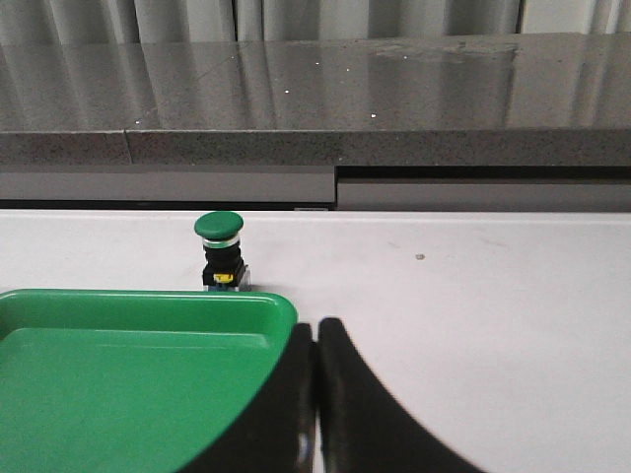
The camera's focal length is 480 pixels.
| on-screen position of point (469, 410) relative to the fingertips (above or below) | below |
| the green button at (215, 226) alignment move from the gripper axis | left by 80 millimetres / down by 61 millimetres |
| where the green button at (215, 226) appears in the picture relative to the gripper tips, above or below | above |
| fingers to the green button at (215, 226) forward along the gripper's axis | 252 millimetres |
